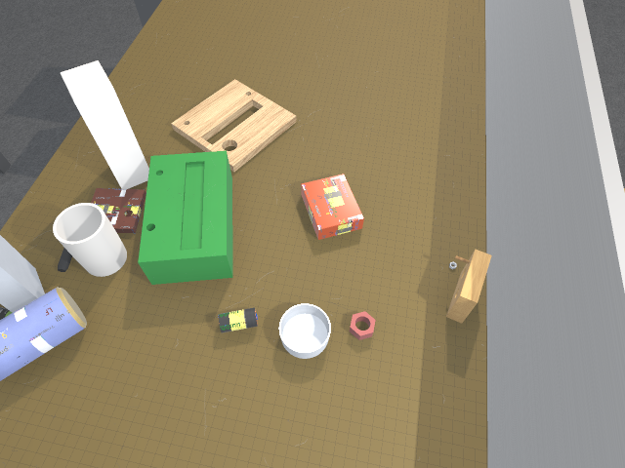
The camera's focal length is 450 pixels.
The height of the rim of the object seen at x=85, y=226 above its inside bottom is 9.3 centimetres.
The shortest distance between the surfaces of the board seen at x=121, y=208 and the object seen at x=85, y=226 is 1.5 centimetres.
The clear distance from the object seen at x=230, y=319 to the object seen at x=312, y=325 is 3.2 centimetres.
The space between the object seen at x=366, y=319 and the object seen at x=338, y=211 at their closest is 14.0 centimetres.
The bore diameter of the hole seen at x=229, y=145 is 2.7 centimetres.
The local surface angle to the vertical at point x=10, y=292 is 0 degrees.
